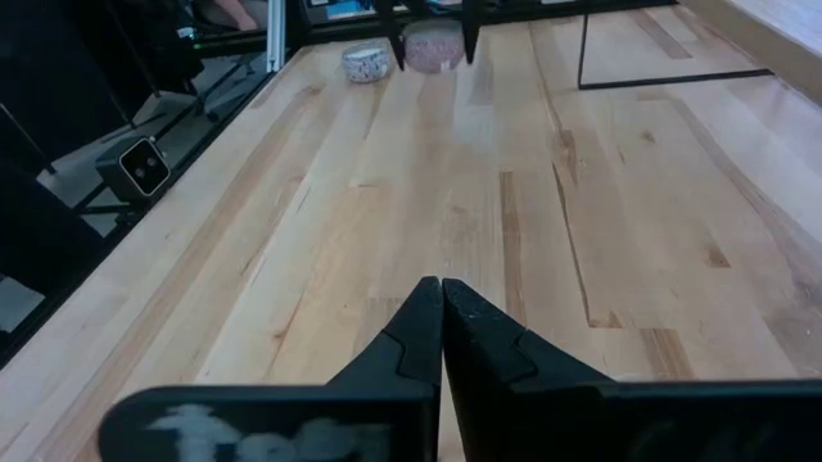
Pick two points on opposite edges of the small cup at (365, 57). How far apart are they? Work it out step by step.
Physical size ≈ 5.5 cm
Edge pixels: (363, 43), (369, 83)
Size in pixels = √((369 - 363)² + (83 - 43)²) = 40 px
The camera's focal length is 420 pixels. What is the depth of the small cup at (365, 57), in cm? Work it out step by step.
Depth = focal length × physical size / size in pixels = 420 × 5.5 / 40 = 57.8 cm
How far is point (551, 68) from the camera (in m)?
0.49
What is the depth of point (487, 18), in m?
0.66
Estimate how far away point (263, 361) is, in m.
0.24
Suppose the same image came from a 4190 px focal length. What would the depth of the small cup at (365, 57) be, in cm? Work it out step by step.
Depth = focal length × physical size / size in pixels = 4190 × 5.5 / 40 = 576.1 cm
